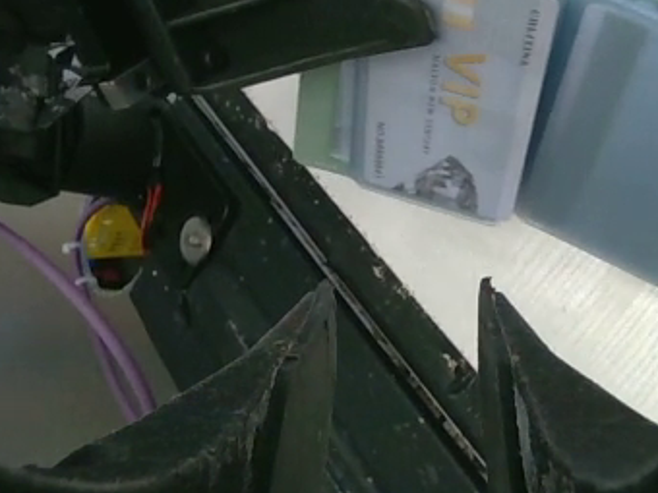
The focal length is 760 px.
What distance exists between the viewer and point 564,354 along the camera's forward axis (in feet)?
0.978

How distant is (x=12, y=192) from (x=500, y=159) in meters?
0.309

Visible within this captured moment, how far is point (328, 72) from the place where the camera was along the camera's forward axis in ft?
0.798

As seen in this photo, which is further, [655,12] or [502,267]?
[502,267]

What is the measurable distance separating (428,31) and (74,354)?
0.435 m

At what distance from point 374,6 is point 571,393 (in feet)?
0.490

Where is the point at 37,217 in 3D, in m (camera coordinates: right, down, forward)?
(-0.226, -0.024, 0.632)

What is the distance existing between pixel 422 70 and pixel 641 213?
0.082 meters

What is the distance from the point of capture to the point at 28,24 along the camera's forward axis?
10.45 inches

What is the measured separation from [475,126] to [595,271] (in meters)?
0.096

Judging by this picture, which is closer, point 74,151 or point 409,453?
point 409,453

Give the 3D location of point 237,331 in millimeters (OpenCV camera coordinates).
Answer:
(-50, 48, 443)

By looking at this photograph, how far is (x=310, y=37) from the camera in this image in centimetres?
22.7

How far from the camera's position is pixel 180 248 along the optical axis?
0.486 meters

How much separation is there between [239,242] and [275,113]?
0.256ft

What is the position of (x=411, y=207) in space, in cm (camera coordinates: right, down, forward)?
(4.0, -1.9, 36.2)

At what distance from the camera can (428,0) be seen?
0.210 metres

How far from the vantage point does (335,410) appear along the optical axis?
1.269 ft

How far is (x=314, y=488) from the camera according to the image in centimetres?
12.5

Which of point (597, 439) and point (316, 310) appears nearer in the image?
point (597, 439)

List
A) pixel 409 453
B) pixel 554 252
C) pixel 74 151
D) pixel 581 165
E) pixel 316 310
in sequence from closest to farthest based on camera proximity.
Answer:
pixel 316 310
pixel 581 165
pixel 554 252
pixel 409 453
pixel 74 151

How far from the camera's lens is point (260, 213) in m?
0.443

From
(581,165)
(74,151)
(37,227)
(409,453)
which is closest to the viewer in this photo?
(581,165)
